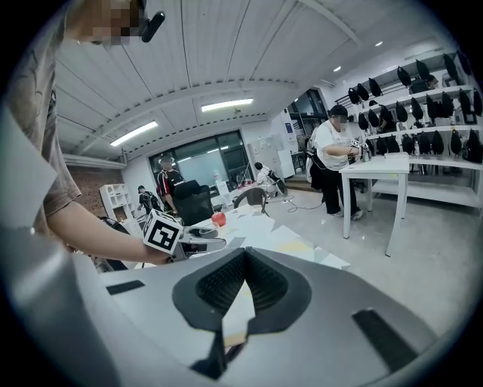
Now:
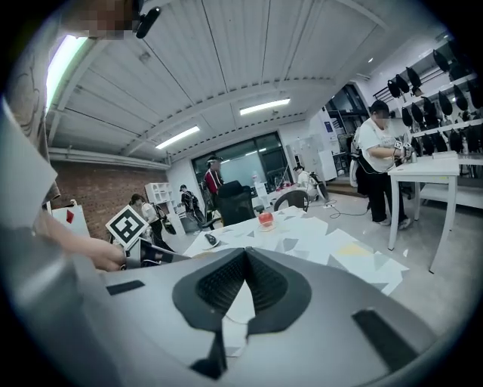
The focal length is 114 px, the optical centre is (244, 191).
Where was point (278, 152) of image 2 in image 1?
[240, 150]
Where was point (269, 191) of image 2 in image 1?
[230, 189]
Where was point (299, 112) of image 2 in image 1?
[262, 112]
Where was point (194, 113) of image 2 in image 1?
[153, 107]
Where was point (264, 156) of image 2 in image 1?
[226, 154]
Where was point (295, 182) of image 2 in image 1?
[255, 180]
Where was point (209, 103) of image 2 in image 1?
[170, 97]
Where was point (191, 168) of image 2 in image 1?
[148, 167]
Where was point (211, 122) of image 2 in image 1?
[171, 118]
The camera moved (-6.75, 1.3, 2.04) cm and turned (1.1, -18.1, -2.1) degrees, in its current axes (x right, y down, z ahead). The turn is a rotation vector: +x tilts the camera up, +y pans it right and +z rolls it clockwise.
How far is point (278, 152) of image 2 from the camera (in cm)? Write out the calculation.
Match in image 1: (240, 150)
Lens distortion: small
Corrected for the turn = (240, 150) rotated by (-1.1, 18.1, 2.1) degrees = (278, 151)
Disparity in y = 151 − 152 = -1 px, too small to triangulate
Depth ≈ 397.5 cm
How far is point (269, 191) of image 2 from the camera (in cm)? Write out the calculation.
Match in image 1: (230, 189)
Lens distortion: small
Corrected for the turn = (230, 189) rotated by (-1.1, 18.1, 2.1) degrees = (266, 191)
Disparity in x = 266 − 269 = -3 px, too small to triangulate
Depth ≈ 407.8 cm
